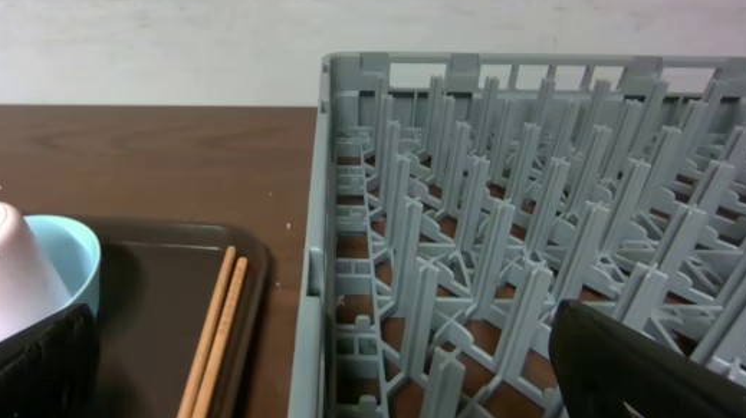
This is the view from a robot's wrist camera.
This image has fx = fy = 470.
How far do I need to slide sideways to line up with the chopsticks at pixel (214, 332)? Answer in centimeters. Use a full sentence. Seen from the wrist camera, the chopsticks at pixel (214, 332) is offset from the fingertips by 6.3 cm left.
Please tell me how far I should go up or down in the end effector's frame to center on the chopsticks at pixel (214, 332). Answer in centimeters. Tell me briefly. It's 14.2 cm down.
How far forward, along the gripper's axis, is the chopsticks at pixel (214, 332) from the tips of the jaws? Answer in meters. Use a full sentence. Projected onto the approach axis, the distance from the fingertips to the chopsticks at pixel (214, 332) comes to 0.152 m.
